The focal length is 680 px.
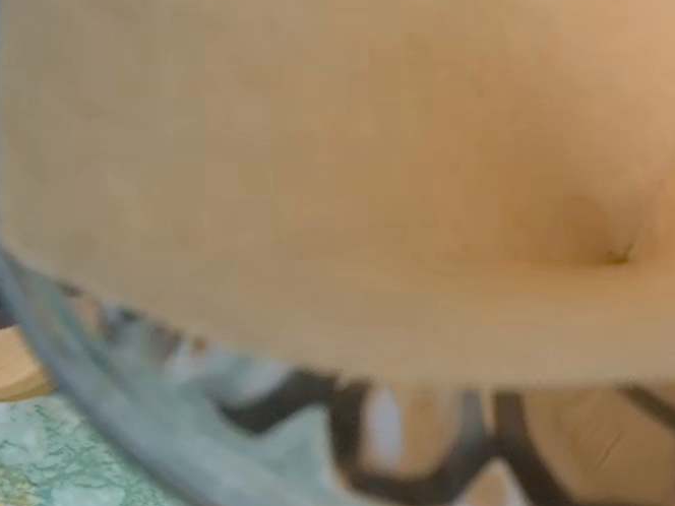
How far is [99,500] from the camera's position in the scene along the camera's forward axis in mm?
254

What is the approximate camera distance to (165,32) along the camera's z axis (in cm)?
8.0

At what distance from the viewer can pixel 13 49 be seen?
0.070 meters

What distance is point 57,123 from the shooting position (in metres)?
0.068

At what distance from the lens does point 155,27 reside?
0.079m

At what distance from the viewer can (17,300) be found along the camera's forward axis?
0.184 ft

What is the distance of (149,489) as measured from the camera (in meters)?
0.247
